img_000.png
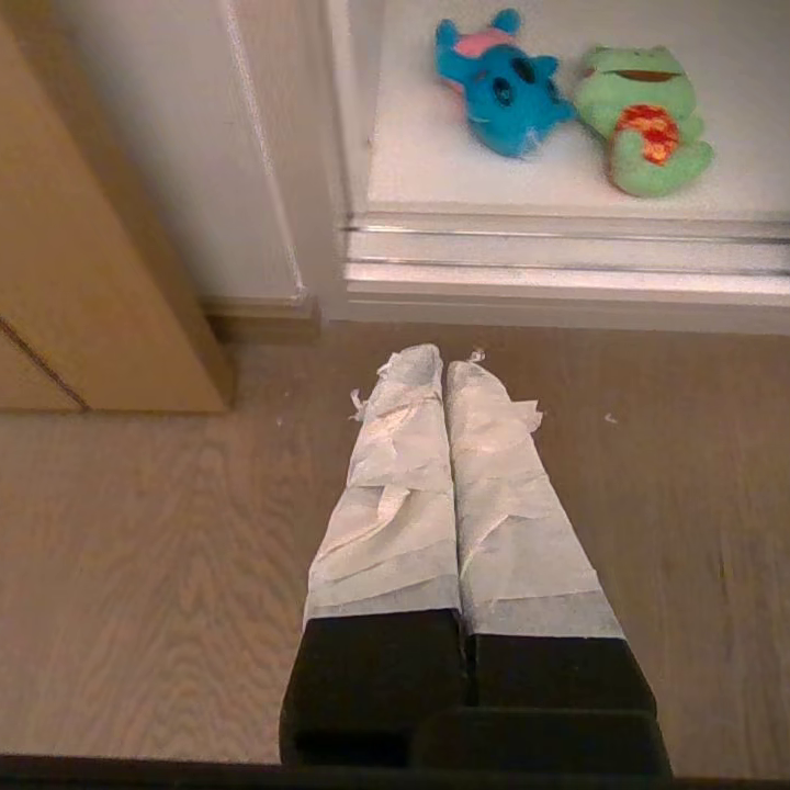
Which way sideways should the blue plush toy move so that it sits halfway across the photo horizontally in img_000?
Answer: left
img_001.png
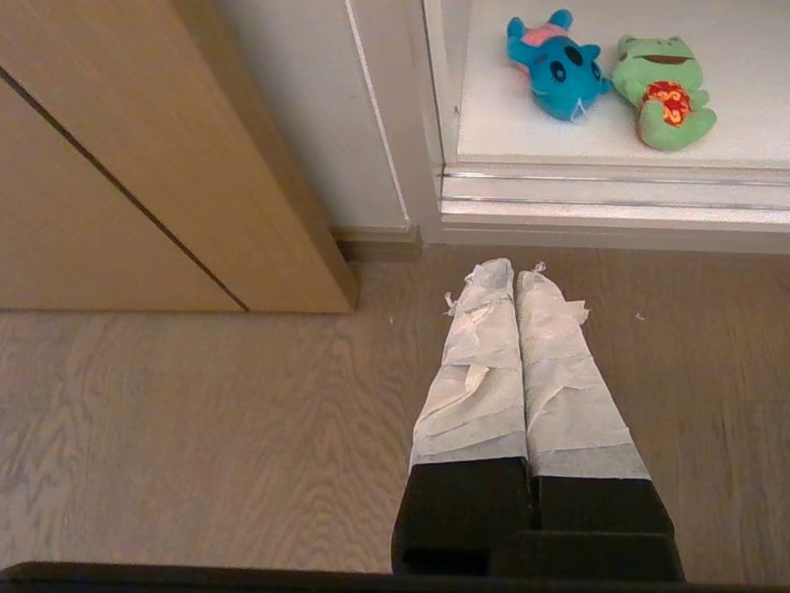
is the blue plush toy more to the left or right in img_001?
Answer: right
